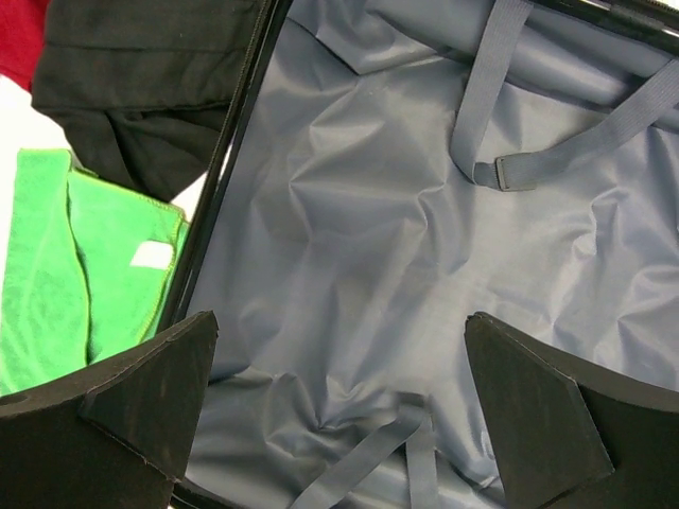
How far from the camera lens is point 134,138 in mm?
383

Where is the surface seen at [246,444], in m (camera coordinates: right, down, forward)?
(-0.086, 0.159, 0.356)

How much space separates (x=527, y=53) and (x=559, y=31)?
0.081 ft

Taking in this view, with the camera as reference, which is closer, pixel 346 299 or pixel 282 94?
pixel 282 94

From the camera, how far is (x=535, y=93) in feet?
1.077

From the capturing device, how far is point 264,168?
323 mm

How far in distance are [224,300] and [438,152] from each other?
8.26 inches

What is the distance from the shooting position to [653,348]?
1.157 feet

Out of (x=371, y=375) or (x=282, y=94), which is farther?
(x=371, y=375)

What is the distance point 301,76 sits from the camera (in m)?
0.299

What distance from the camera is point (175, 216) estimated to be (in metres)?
0.384

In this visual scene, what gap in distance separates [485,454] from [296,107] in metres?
0.329

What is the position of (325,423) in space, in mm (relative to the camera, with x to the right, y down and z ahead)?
(-19, 145, 367)

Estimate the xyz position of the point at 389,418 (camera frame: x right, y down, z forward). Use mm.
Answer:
(38, 140, 368)

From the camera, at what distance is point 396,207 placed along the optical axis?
34.4cm

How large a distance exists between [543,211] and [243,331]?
0.903 ft

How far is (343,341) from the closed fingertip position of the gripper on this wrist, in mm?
225

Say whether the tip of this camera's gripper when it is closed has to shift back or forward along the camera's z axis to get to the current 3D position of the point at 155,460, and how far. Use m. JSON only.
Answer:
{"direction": "back", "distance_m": 0.048}

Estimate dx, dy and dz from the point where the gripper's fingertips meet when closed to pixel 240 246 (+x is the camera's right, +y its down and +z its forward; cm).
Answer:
(-8.2, -3.2, 18.2)

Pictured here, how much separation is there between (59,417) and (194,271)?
0.224 metres

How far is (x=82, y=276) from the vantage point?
401mm

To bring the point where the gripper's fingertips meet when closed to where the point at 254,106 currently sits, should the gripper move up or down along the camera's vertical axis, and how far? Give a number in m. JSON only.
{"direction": "up", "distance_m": 0.122}

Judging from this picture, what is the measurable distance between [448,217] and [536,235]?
0.074m

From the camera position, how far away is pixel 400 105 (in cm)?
34.2
